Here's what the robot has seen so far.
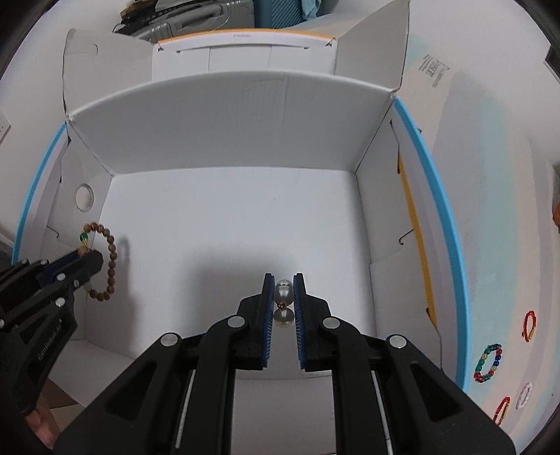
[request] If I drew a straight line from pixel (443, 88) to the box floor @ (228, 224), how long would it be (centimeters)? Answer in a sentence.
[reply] distance from pixel (443, 88) to the box floor @ (228, 224) is roughly 72.7 cm
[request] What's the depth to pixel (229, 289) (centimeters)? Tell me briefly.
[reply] From the lens, pixel (229, 289) is about 18.8 cm away.
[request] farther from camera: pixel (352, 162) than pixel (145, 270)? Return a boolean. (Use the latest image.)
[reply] True
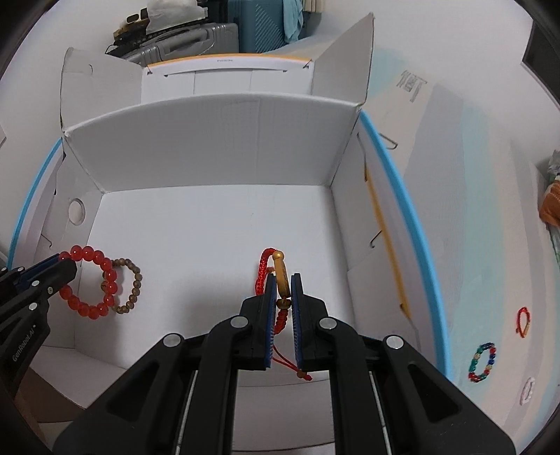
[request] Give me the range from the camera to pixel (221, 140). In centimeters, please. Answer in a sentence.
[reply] The distance between the camera and pixel (221, 140) comes out to 19.6 cm.
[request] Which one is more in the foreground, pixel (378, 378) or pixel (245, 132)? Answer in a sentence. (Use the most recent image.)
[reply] Between pixel (378, 378) and pixel (245, 132), the one closer to the camera is pixel (378, 378).
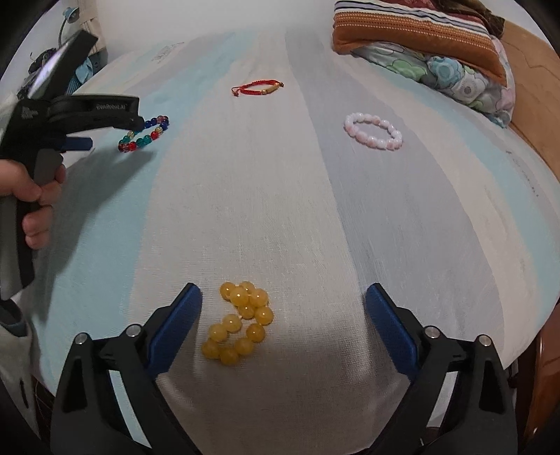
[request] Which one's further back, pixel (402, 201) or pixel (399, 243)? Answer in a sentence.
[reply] Between pixel (402, 201) and pixel (399, 243), the one lying at greater depth is pixel (402, 201).
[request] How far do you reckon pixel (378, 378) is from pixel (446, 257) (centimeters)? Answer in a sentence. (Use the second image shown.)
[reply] The direct distance between pixel (378, 378) and pixel (446, 257) works out to 26.5 cm.
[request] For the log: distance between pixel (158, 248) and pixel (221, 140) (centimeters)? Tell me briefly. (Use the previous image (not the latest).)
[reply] Pixel (158, 248) and pixel (221, 140) are 13.3 cm apart.
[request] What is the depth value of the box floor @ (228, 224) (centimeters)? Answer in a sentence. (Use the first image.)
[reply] The distance between the camera and the box floor @ (228, 224) comes out to 21.1 cm.
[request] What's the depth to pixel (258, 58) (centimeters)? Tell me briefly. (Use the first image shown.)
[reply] From the lens, pixel (258, 58) is about 28.5 cm away.
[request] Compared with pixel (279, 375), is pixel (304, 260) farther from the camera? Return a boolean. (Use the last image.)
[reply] True
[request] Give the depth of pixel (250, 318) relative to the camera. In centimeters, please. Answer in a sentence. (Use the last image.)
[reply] The estimated depth of pixel (250, 318) from the camera is 10.8 cm.
